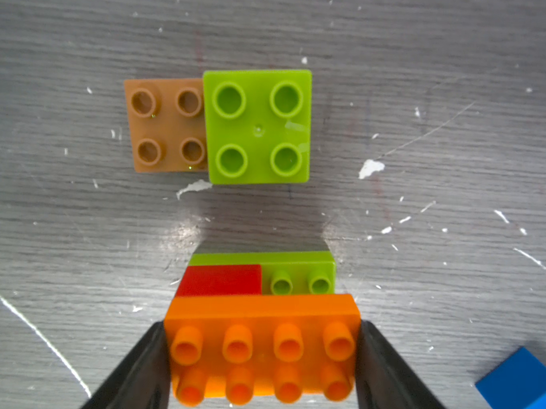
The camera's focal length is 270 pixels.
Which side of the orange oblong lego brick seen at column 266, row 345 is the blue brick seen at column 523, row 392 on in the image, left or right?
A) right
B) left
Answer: A) right
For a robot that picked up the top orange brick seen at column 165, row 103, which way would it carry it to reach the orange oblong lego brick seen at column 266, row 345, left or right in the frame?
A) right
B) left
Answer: A) right
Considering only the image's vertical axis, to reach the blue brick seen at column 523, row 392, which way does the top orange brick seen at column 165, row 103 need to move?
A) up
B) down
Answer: B) down
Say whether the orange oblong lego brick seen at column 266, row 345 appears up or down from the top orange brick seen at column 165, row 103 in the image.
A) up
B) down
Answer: B) down
